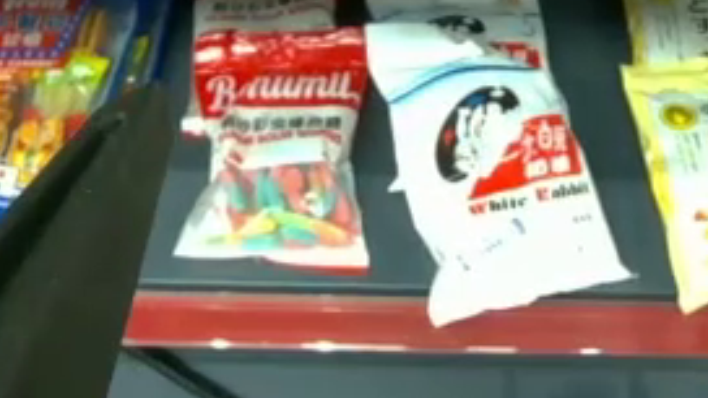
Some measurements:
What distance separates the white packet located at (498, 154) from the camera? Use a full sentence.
Seen from the camera, the white packet located at (498, 154) lies at a depth of 55.4 cm.

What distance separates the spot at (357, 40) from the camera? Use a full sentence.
Seen from the camera, the spot at (357, 40) lies at a depth of 62.9 cm.

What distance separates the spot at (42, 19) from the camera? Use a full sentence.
Seen from the camera, the spot at (42, 19) lies at a depth of 65.0 cm.

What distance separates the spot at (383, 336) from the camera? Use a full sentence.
Seen from the camera, the spot at (383, 336) lies at a depth of 57.4 cm.

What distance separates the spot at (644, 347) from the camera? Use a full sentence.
Seen from the camera, the spot at (644, 347) lies at a depth of 56.4 cm.

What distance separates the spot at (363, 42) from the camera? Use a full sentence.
Seen from the camera, the spot at (363, 42) lies at a depth of 62.7 cm.

